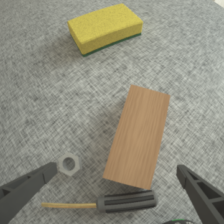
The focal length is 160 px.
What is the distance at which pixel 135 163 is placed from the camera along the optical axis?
0.160 meters

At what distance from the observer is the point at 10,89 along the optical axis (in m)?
0.240

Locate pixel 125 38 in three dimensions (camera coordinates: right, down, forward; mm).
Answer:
(22, -127, 258)

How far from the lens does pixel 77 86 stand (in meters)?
0.232

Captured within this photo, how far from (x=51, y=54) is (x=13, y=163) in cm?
18.9

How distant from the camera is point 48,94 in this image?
0.755 ft

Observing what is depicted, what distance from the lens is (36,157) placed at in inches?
7.76

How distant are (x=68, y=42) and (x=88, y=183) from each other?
0.773ft

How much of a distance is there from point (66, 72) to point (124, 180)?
181 millimetres

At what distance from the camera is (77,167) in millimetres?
177

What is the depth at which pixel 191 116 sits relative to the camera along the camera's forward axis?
20.6 cm

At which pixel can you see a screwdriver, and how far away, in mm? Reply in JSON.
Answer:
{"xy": [116, 203], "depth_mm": 153}

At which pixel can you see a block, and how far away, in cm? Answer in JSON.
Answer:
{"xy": [138, 138], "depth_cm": 16.9}

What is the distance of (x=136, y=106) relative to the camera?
183mm

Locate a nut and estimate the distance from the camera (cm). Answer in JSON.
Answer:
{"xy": [64, 162], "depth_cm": 18.6}

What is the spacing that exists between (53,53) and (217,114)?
11.43 inches

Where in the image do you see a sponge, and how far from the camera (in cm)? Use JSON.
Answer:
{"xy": [104, 28], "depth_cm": 23.1}

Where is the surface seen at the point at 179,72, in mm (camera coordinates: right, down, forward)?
(107, -64, 234)
